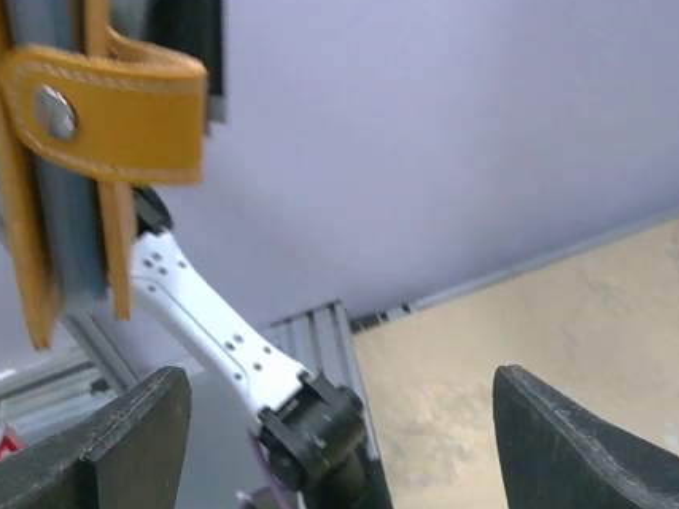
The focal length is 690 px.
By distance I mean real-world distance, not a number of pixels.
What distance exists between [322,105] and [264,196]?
0.124m

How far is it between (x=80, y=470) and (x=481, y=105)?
744 millimetres

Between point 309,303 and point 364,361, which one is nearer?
point 364,361

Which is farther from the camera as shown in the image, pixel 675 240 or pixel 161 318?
pixel 675 240

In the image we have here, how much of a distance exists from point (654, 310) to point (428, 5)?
1.291 ft

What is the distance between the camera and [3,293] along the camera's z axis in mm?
931

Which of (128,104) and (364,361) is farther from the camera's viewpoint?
(364,361)

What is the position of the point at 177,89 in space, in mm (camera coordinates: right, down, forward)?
(-30, -30, 128)

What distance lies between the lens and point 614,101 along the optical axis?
0.799m

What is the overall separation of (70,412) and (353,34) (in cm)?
60.9

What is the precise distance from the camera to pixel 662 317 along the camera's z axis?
2.327ft

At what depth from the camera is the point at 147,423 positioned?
116mm

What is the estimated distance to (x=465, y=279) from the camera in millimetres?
902

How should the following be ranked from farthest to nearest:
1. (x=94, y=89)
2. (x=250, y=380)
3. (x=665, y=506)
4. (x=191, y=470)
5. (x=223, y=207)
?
1. (x=223, y=207)
2. (x=191, y=470)
3. (x=250, y=380)
4. (x=94, y=89)
5. (x=665, y=506)

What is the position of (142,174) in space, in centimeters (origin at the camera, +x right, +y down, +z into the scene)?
(-3.8, -1.5, 13.3)

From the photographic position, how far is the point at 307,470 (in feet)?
1.805

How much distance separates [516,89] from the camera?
2.551 ft

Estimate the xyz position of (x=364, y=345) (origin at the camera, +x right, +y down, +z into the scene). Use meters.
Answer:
(0.030, 0.111, 0.831)

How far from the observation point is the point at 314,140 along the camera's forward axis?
0.777m

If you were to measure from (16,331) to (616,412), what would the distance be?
793 mm

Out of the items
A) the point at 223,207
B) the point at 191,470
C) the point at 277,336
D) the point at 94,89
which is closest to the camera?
the point at 94,89

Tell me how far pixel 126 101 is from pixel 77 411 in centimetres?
88.4

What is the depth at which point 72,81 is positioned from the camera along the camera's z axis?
0.126 m
